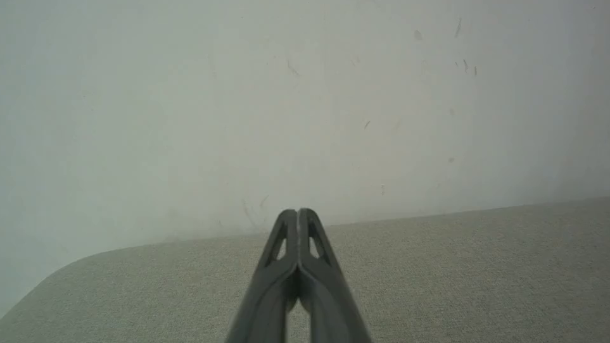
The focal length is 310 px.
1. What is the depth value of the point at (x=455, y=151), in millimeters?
559 mm
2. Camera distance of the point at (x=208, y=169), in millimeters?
567 mm
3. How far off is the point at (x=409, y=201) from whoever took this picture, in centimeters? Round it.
60 cm
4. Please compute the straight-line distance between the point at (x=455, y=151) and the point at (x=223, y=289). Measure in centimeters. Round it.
45 cm
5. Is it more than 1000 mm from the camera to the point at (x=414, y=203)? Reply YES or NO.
NO
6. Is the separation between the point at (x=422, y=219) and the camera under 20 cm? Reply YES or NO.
NO
